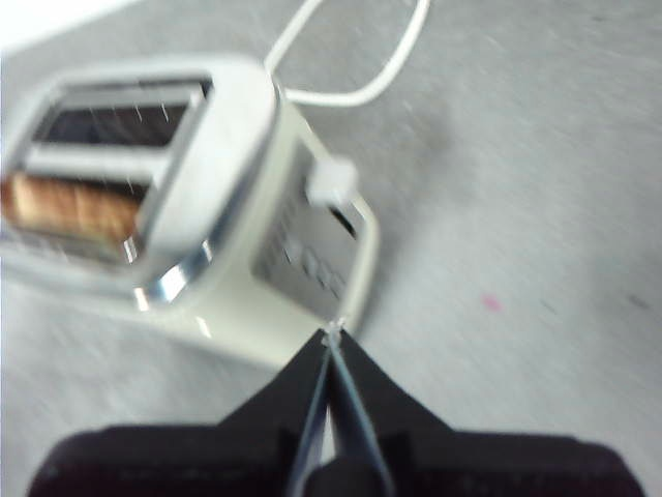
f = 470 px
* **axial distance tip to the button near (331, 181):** 0.136 metres
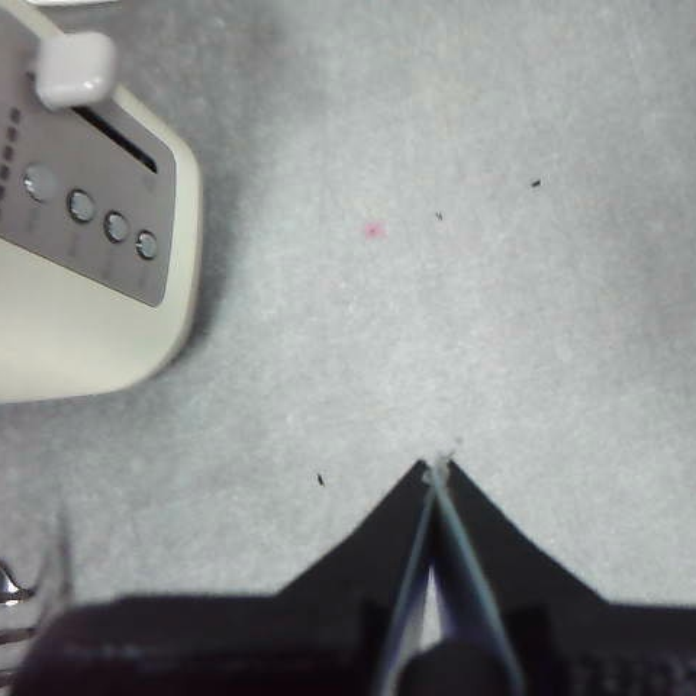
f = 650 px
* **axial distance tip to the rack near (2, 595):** 0.148 metres
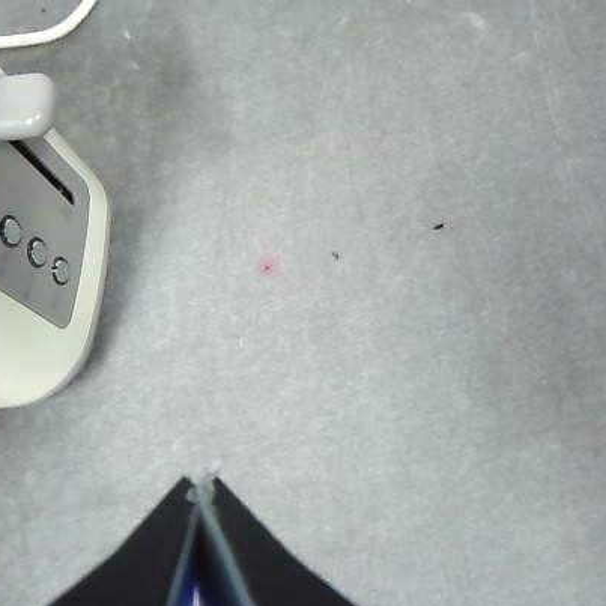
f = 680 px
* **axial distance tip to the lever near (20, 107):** 0.167 metres
